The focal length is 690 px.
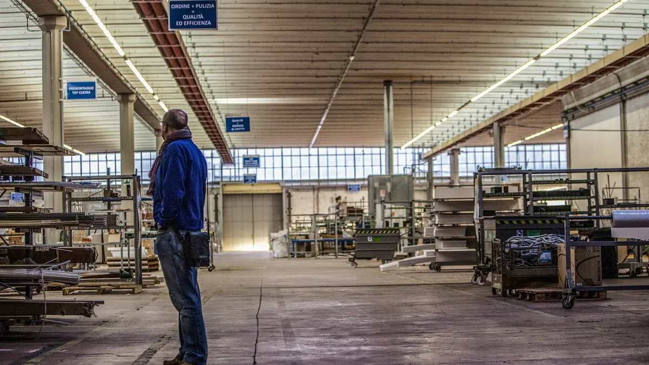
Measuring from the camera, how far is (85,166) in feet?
159

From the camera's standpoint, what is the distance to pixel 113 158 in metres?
48.2

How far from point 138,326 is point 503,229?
21.5 ft

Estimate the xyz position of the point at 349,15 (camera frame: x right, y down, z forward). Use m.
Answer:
(0.71, -4.83, 19.92)

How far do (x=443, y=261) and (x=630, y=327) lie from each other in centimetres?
1040

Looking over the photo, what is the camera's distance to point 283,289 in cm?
1277

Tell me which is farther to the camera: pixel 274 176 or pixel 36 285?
pixel 274 176

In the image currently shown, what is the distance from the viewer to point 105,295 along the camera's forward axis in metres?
11.9

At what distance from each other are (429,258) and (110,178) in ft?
27.3

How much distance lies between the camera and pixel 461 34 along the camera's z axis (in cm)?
2198

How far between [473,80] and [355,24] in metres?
9.38

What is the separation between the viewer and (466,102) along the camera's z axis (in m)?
32.9

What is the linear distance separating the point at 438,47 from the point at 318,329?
17785 millimetres

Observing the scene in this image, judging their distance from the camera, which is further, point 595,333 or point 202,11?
point 202,11

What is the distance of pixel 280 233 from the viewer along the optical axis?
32.0m

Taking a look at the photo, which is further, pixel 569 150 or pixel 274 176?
pixel 274 176

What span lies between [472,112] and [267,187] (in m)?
17.4

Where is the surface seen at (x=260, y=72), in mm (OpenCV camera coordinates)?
(-2431, -4200, 26281)

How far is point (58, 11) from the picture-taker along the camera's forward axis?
16859 mm

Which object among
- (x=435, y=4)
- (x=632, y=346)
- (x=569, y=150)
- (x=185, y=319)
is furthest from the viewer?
(x=569, y=150)

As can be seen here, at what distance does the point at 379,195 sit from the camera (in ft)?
91.1

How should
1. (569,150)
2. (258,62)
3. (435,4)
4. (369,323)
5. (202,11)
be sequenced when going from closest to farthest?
(369,323)
(202,11)
(435,4)
(258,62)
(569,150)

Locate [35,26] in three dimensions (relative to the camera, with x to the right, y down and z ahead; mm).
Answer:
(-8519, -4615, 20281)
